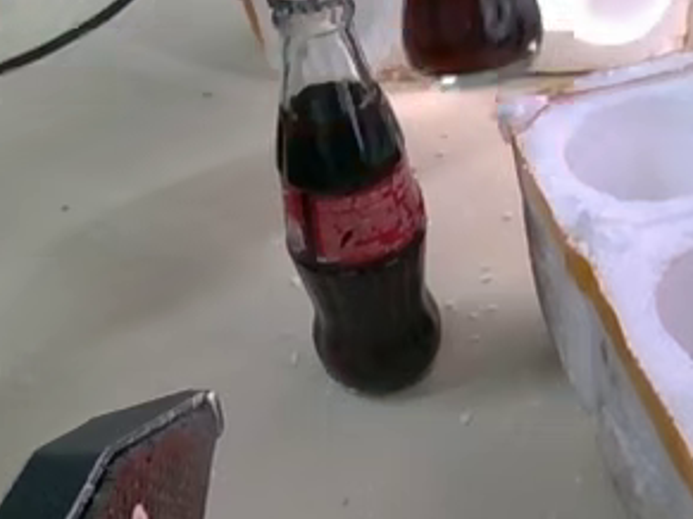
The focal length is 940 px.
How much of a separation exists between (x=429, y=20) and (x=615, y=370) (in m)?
0.179

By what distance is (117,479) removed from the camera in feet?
0.240

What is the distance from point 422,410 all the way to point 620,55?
26.8 centimetres

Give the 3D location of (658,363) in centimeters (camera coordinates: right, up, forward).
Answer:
(9.0, -3.0, 26.5)

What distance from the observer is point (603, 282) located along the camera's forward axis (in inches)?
11.52

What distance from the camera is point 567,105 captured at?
1.200ft

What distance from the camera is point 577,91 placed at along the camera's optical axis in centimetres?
37.0

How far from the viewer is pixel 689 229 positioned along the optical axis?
308 mm

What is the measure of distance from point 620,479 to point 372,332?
112mm

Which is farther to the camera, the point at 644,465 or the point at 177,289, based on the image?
the point at 177,289

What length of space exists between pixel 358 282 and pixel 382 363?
45mm

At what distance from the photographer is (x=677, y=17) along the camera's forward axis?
543mm

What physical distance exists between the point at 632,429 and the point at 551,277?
0.083m

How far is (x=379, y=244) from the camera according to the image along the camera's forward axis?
0.351 m

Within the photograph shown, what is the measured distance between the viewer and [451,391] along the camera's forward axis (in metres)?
0.401

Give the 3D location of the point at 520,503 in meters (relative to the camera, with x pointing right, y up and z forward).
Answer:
(0.067, -0.094, 0.351)

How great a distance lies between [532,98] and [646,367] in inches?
5.59

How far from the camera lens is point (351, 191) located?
33.7 centimetres

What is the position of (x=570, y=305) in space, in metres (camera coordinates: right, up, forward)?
(0.083, -0.017, 0.344)

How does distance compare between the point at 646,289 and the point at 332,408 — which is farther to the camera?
the point at 332,408
